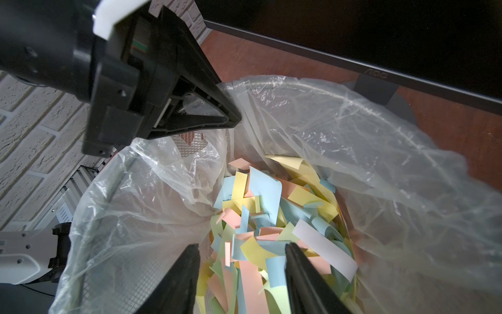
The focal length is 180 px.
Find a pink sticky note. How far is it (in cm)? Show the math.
Location: (255, 299)
Endpoints: (243, 289), (262, 285)
Size in the image = sqrt((262 - 243)^2 + (289 - 285)^2) = 19 px
Actual size: about 1.8 cm
Distance from the camera = focal length * actual size / size in the image = 180 * 1.8 / 19 = 17.1 cm
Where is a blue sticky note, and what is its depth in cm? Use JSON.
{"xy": [276, 263], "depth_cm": 15.9}
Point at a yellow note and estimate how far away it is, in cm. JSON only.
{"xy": [241, 177], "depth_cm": 22.6}
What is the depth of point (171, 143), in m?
0.156
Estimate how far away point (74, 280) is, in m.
0.113
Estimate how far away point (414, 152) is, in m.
0.085
